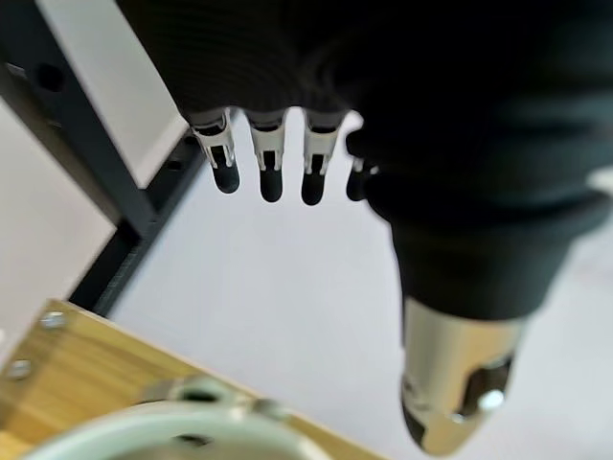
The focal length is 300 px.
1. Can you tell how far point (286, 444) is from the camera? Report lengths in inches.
About 4.6 in.
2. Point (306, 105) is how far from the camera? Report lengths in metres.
It's about 0.073 m away.
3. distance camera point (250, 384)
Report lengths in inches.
It's roughly 7.2 in from the lens.
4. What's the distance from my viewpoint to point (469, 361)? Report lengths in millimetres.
Around 77 mm.
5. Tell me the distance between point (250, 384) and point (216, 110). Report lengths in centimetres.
Looks like 15.8 cm.
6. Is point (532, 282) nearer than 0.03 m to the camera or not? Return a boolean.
false
